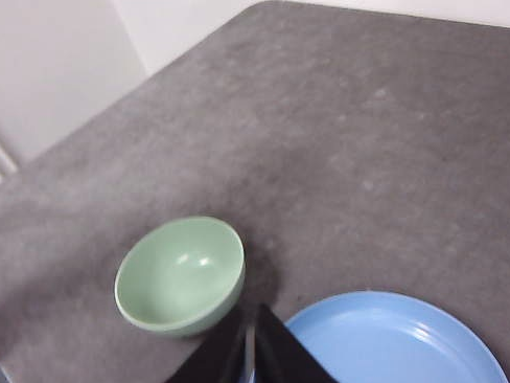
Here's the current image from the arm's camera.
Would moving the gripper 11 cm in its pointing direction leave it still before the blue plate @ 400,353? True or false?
true

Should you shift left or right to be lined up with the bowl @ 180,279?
left

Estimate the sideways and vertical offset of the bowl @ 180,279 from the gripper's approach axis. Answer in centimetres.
left 7.6 cm and down 19.5 cm

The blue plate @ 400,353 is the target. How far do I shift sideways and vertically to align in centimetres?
right 13.1 cm and down 19.1 cm

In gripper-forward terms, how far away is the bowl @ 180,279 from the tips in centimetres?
roughly 35.9 cm

